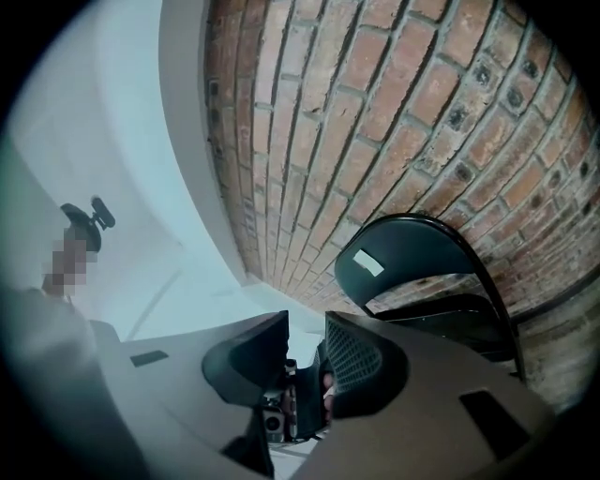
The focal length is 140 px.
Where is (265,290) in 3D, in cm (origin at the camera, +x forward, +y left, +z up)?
(116.3, 32.1, -42.1)

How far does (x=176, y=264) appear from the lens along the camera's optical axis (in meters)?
1.17

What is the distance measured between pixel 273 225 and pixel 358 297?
0.40m

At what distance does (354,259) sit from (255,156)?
14.73 inches

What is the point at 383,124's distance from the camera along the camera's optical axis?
0.17 m

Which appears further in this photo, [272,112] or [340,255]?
[340,255]

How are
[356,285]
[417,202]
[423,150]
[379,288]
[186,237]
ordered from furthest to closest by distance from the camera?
[186,237] → [356,285] → [379,288] → [417,202] → [423,150]

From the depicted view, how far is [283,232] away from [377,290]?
1.200 feet

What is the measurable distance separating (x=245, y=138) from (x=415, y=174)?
0.39 m

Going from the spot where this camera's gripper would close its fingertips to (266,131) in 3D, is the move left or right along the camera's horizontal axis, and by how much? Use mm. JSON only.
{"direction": "left", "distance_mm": 74}

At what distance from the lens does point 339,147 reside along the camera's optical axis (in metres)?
0.23

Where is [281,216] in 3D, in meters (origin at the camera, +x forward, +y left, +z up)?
(0.451, 0.069, 0.082)

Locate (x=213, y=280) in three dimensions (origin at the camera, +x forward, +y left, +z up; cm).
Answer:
(116.4, 83.5, -36.6)

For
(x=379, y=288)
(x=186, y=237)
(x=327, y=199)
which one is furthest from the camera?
(x=186, y=237)

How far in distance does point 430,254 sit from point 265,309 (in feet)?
3.84

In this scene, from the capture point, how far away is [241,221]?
0.60 metres

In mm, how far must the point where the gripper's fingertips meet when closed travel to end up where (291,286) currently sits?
845

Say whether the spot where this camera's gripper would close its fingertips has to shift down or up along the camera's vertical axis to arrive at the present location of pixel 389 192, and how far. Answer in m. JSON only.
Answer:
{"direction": "up", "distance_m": 0.148}

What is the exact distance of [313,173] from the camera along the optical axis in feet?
0.97

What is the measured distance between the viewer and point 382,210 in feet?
0.90

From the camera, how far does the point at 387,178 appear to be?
227 millimetres

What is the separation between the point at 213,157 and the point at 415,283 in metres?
0.77

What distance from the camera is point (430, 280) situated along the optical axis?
1.065 feet

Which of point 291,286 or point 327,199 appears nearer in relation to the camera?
point 327,199

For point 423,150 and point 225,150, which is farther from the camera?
point 225,150

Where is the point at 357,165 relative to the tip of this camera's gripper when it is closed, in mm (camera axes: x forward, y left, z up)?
(131, -110, 196)

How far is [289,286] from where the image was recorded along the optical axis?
929mm
